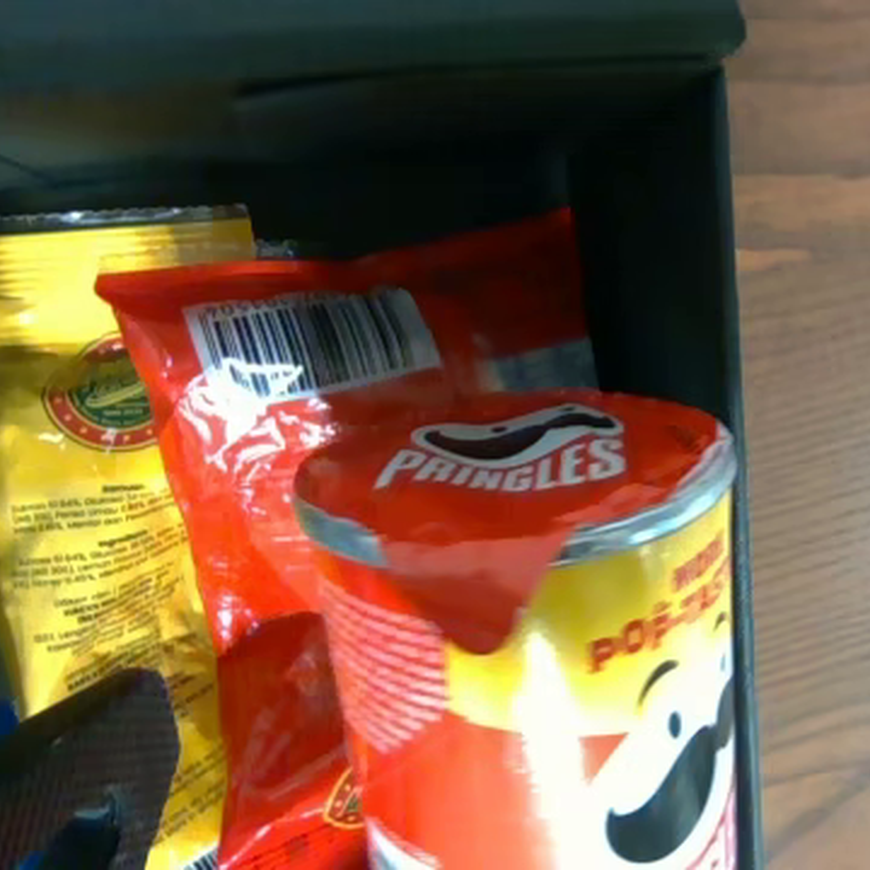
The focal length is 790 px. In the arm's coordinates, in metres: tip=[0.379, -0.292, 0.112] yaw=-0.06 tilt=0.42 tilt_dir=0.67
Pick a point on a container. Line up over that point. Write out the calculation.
Container: at (518, 518)
Where the gripper would land: (499, 679)
Gap right in the image ≈ 0.003 m
Gap up in the image ≈ 0.021 m
Image right, in the arm's axes = (cos(yaw), sin(yaw)) = (cos(-0.06), sin(-0.06)) = (0.998, -0.060)
Image up, in the arm's axes = (-sin(yaw), cos(yaw)) = (0.060, 0.998)
Move = gap right × image right + gap up × image up = 0.003 × (0.998, -0.060) + 0.021 × (0.060, 0.998) = (0.004, 0.021) m
New position = tip + move = (0.379, -0.292) + (0.004, 0.021) = (0.383, -0.271) m
Length of the move = √(0.004² + 0.021²) = 0.021 m
Lined up before moving (within 0.02 m)? 0.021 ≥ 0.02, so no
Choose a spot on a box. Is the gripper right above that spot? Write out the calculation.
Box: at (402, 122)
Where the gripper would land: (499, 679)
Gap right in the image ≈ -0.003 m
Gap up in the image ≈ 0.081 m
Image right, in the arm's axes = (cos(yaw), sin(yaw)) = (cos(-0.06), sin(-0.06)) = (0.998, -0.060)
Image up, in the arm's axes = (-sin(yaw), cos(yaw)) = (0.060, 0.998)
Move = gap right × image right + gap up × image up = -0.003 × (0.998, -0.060) + 0.081 × (0.060, 0.998) = (0.002, 0.081) m
New position = tip + move = (0.379, -0.292) + (0.002, 0.081) = (0.381, -0.211) m
Length of the move = √(0.002² + 0.081²) = 0.081 m
Lined up (within 0.02 m)? 0.081 ≥ 0.02, so no
